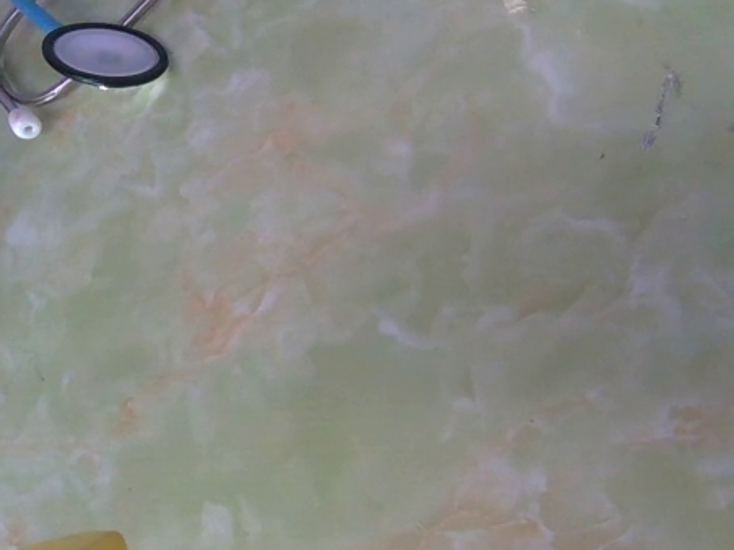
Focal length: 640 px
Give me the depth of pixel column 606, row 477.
approximately 167 millimetres
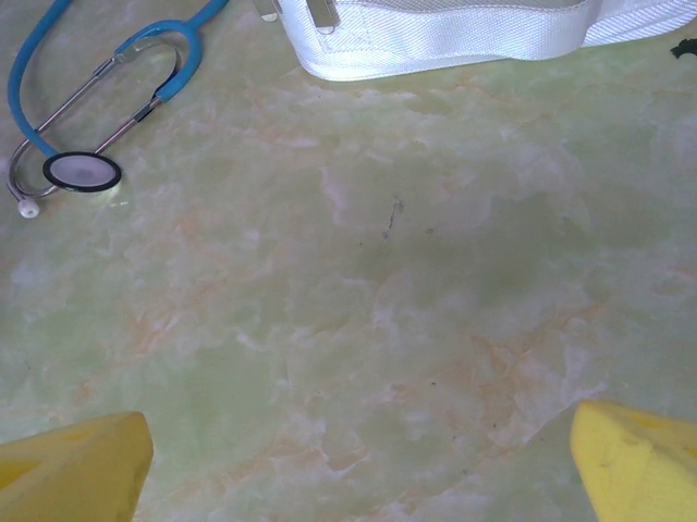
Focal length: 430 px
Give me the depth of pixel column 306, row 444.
approximately 215 millimetres
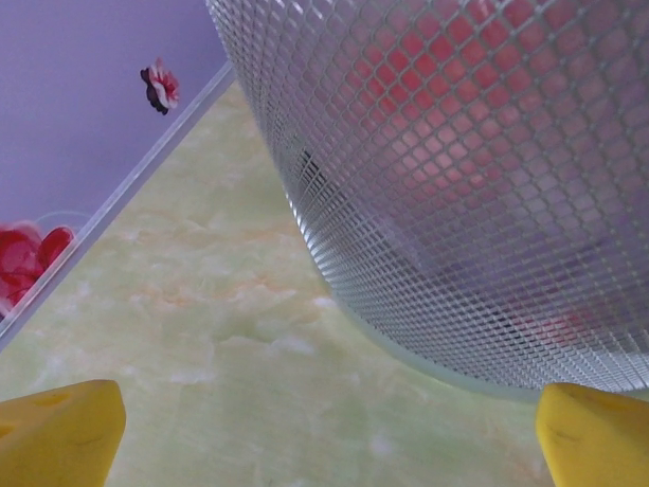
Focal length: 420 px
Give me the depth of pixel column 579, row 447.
approximately 80 millimetres
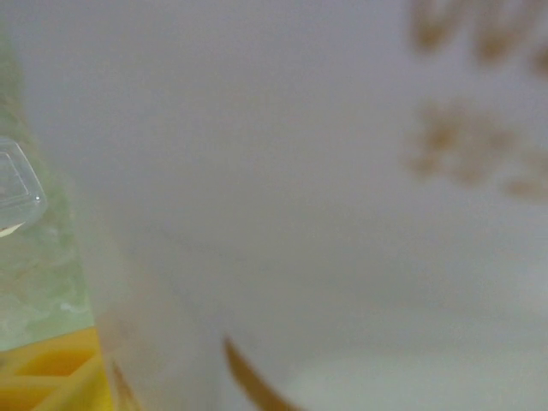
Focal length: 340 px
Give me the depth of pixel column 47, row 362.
approximately 70 millimetres
